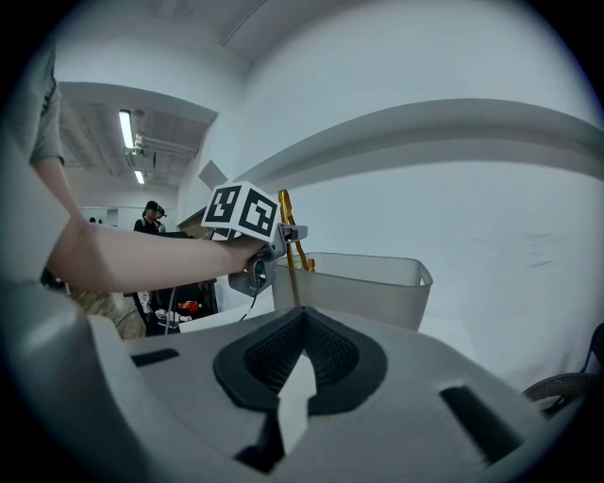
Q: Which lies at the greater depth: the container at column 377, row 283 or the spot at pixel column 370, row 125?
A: spot at pixel column 370, row 125
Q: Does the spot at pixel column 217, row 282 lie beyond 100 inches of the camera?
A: nope
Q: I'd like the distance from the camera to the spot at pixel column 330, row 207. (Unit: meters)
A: 0.655
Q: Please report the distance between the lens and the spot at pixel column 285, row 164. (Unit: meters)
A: 0.782
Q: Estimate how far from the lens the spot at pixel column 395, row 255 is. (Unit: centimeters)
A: 48.8
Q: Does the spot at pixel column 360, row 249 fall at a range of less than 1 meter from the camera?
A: yep
